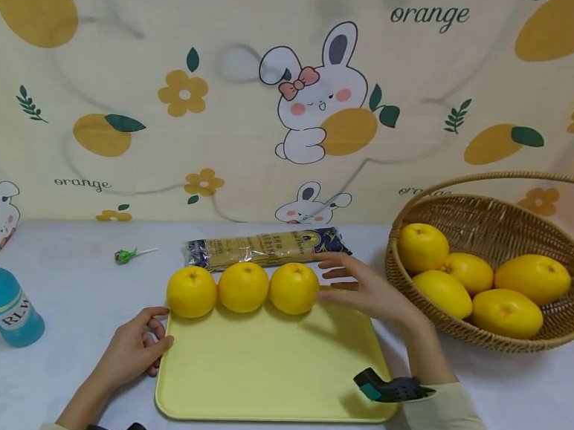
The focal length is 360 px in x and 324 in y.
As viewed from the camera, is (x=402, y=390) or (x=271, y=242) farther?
(x=271, y=242)

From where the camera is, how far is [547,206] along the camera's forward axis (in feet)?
2.397

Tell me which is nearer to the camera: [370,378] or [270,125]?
[370,378]

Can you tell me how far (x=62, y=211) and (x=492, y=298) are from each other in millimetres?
735

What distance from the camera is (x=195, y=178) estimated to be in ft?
2.009

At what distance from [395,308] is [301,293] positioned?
0.421ft

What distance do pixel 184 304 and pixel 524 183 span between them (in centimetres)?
64.3

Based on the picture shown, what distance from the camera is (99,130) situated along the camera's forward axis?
0.498m

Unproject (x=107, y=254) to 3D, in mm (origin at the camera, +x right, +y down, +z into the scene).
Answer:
(-329, 81, 613)

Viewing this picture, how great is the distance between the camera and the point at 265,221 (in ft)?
2.405

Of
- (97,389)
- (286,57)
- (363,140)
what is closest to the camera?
(97,389)

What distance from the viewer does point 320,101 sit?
1.671 ft

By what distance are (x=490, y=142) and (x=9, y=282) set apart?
29.13 inches

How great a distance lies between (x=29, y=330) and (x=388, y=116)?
617 millimetres

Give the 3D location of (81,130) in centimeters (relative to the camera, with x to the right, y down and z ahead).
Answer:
(-30.7, -14.1, 49.3)

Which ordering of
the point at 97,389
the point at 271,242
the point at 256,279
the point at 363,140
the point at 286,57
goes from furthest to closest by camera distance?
the point at 271,242 > the point at 363,140 > the point at 256,279 > the point at 286,57 > the point at 97,389

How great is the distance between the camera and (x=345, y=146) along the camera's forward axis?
0.583 meters

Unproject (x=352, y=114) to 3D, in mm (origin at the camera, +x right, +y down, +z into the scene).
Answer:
(92, -162, 535)

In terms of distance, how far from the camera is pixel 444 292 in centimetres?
54.4

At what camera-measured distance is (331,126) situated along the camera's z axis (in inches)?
21.49

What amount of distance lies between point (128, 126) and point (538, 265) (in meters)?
0.620

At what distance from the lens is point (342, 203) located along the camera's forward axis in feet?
2.310

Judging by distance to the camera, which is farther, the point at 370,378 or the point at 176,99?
the point at 176,99
